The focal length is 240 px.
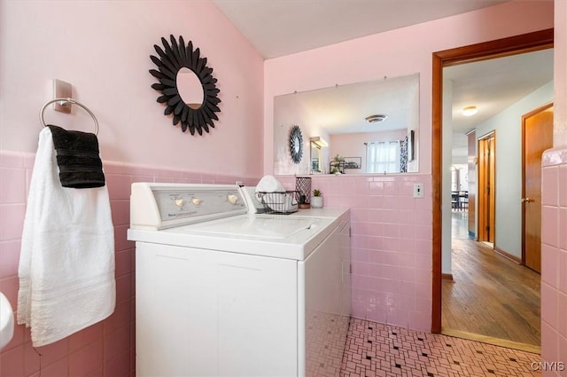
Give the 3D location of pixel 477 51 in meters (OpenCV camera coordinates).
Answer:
(1.33, -0.94, 1.64)

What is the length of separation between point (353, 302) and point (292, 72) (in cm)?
205

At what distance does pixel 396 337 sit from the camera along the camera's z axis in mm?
1701

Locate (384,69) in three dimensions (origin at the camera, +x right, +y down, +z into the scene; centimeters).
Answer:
(79, -93, 187)

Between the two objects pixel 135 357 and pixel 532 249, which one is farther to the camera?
pixel 532 249

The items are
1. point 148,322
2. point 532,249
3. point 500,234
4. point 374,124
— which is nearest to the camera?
point 148,322

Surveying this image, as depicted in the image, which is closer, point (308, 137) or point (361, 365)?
point (361, 365)

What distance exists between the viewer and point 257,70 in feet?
7.05

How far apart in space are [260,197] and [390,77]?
1.37 meters

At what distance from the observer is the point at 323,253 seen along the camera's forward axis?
941 millimetres

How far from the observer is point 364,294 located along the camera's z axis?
75.6 inches

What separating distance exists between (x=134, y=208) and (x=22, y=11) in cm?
71

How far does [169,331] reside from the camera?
89cm

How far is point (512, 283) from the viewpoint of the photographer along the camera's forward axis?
8.54ft

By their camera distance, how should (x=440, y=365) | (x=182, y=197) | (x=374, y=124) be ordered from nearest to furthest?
(x=182, y=197), (x=440, y=365), (x=374, y=124)

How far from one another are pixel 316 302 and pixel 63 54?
1265 mm

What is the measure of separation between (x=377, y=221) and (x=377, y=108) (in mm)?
916

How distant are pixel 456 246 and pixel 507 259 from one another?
32.3 inches

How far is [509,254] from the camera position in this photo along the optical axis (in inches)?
138

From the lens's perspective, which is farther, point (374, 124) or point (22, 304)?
point (374, 124)

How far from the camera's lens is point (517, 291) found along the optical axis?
240 cm

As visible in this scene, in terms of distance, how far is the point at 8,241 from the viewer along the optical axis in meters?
0.74

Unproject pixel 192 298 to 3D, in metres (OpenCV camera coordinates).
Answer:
(-0.32, 0.38, 0.84)
